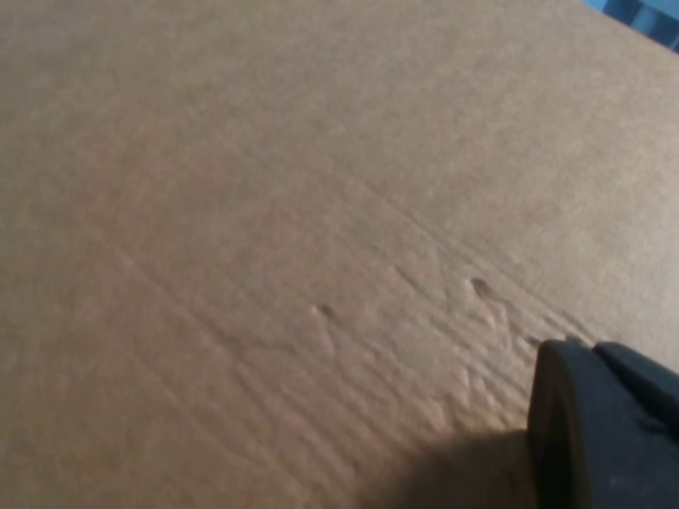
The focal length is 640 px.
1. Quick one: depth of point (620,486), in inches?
2.9 inches
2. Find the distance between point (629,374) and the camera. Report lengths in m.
0.100 meters
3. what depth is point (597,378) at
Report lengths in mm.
100 millimeters
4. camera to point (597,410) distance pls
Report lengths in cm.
9.3 centimeters
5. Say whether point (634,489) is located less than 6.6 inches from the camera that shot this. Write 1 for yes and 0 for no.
1
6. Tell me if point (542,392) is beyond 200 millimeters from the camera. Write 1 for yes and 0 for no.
0
